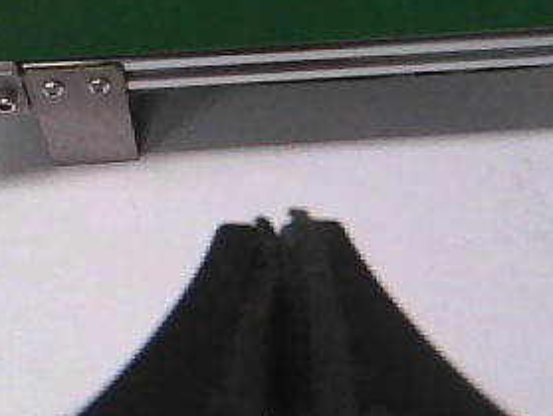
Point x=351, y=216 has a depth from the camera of 38 cm.
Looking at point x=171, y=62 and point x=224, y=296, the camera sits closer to point x=224, y=296.
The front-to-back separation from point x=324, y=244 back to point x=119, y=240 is 26 cm.
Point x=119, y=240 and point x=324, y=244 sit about 27 cm from each other.
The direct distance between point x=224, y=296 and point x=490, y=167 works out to 30 cm.
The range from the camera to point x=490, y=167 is 39 cm.
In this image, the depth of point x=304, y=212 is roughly 38 cm.
